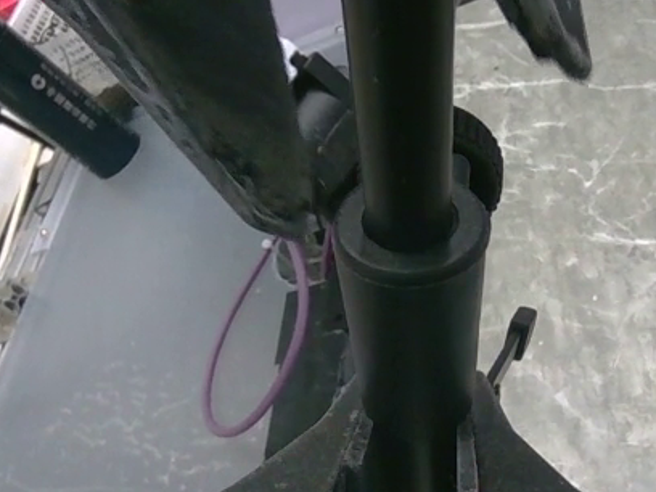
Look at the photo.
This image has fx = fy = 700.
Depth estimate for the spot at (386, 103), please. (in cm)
6.9 cm
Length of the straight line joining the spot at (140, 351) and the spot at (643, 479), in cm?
45.9 cm
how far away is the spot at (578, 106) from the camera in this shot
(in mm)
520 mm
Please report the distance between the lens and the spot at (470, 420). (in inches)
4.1 in
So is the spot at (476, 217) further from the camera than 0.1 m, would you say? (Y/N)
N
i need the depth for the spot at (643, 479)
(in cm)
34.4 cm
